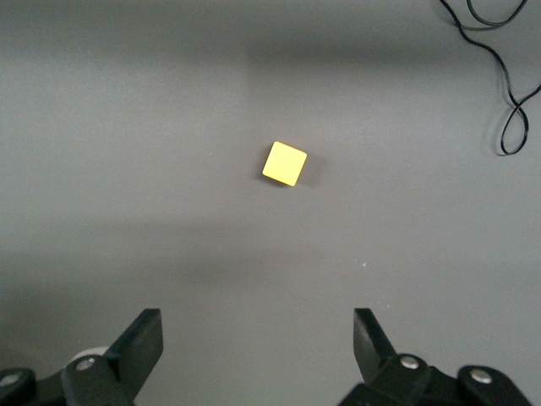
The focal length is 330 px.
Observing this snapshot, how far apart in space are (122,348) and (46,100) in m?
0.545

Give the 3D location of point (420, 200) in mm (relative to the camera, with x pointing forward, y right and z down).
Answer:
(520, 236, -5)

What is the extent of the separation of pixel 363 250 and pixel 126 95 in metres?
0.452

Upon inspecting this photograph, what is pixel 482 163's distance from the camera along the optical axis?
1.657ft

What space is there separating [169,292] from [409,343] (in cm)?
43.0

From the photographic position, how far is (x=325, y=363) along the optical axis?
1.916 ft

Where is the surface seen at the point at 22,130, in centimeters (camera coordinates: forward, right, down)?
(52.4, -40.5, -11.9)

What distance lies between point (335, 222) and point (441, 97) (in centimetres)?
24.8

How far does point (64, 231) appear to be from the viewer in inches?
21.82

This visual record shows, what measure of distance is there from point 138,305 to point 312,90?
0.468 meters

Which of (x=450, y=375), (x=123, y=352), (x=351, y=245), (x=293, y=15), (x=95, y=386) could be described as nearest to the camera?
(x=95, y=386)

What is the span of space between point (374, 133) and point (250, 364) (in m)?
0.454

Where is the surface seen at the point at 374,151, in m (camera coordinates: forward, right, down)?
(0.508, 0.158, -0.082)

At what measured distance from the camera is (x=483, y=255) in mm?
533

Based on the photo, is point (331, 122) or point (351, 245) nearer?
point (331, 122)

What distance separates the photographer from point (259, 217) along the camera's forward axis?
0.536 meters

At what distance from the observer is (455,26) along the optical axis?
1.545 ft

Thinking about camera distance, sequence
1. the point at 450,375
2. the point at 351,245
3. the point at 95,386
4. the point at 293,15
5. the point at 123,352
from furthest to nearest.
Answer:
the point at 450,375 > the point at 351,245 > the point at 293,15 > the point at 123,352 > the point at 95,386

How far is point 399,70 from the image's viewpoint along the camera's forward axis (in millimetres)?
484

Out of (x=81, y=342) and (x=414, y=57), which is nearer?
(x=414, y=57)

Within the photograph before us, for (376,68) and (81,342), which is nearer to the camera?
(376,68)

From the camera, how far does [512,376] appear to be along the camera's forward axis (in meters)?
0.575

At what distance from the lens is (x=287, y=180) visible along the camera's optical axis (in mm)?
473
